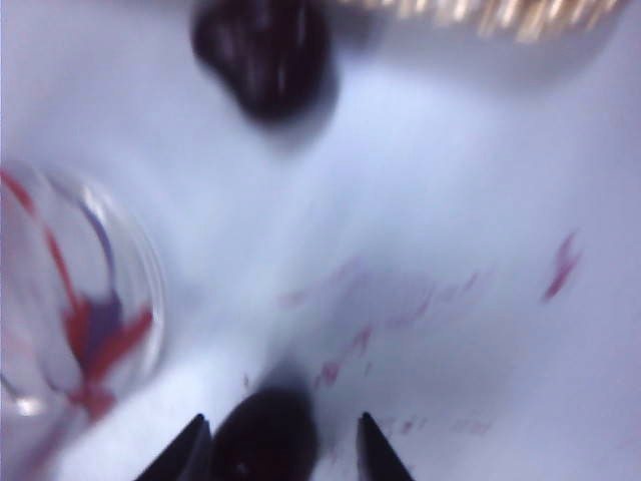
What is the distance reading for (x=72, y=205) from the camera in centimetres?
10.1

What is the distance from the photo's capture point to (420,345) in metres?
0.117

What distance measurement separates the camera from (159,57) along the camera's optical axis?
0.119 meters

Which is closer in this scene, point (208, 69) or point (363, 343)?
point (208, 69)

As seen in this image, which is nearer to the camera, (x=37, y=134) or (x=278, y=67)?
(x=278, y=67)

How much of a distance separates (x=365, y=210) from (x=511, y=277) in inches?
1.55

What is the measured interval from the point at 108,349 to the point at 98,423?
4.8 cm

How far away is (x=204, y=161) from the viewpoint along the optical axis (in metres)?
0.120

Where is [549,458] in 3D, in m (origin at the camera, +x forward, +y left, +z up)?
(0.115, -0.056, -0.055)

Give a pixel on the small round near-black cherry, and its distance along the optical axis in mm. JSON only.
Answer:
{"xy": [266, 432], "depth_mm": 107}

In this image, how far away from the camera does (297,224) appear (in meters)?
0.119

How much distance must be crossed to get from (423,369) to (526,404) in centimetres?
2.7

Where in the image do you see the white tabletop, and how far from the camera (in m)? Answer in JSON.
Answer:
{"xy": [471, 229], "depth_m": 0.113}

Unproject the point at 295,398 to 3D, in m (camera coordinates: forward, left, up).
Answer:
(0.123, 0.008, -0.043)

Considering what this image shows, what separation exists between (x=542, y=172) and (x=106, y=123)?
0.112 meters

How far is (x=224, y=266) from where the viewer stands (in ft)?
0.401

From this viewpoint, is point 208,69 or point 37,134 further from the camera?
point 37,134

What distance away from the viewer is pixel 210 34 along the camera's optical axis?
93 mm

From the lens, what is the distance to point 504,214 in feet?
0.366
